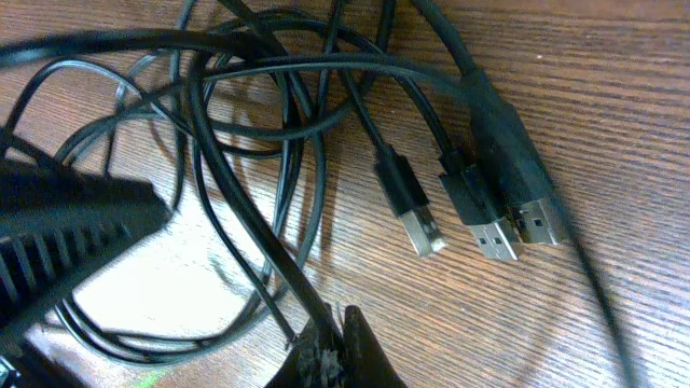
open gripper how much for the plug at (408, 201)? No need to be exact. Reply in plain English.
The plug at (408, 201): about 11 millimetres.
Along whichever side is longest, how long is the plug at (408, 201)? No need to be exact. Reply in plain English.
About 34 millimetres, I think.
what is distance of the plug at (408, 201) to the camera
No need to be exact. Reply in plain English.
Its depth is about 104 millimetres.
